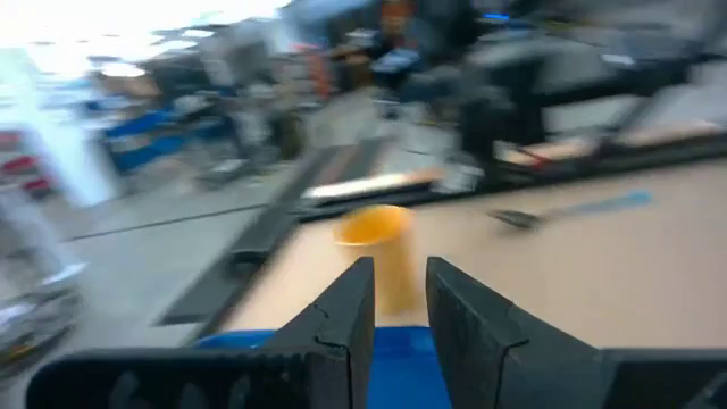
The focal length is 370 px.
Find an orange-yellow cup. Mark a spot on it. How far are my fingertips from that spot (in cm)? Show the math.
Where the fingertips would meet: at (400, 272), depth ≈ 11.0 cm
Orange-yellow cup: at (375, 226), depth ≈ 43.8 cm
Ahead = object depth - fingertip depth = 43.8 - 11.0 = 32.8 cm
Right of the fingertips ≈ 0.0 cm
Down from the fingertips ≈ 0.3 cm
Total distance = √(ahead² + right² + down²) = √(32.8² + 0.0² + 0.3²) = 32.8 cm
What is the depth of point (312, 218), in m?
0.732
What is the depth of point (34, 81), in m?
3.927
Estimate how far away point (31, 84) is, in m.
3.919
